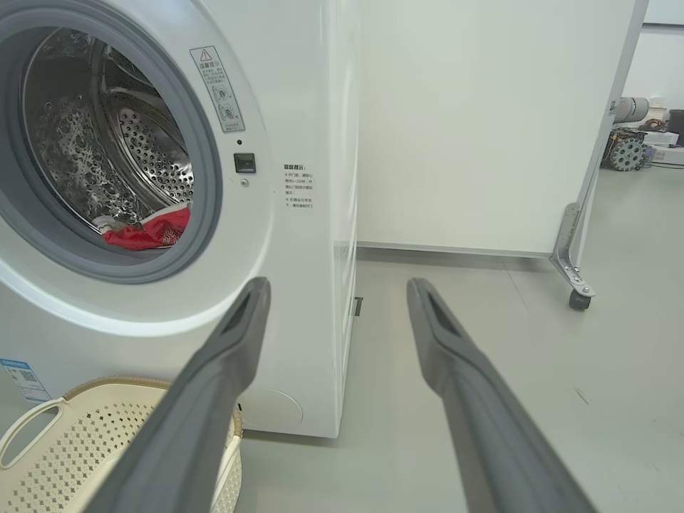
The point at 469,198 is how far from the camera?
96.6 centimetres
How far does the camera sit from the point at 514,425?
6.5 centimetres
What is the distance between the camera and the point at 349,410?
61.9 centimetres
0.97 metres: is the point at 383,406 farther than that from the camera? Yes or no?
No
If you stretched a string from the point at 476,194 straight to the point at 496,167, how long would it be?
8.1 centimetres
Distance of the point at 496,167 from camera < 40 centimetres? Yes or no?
No
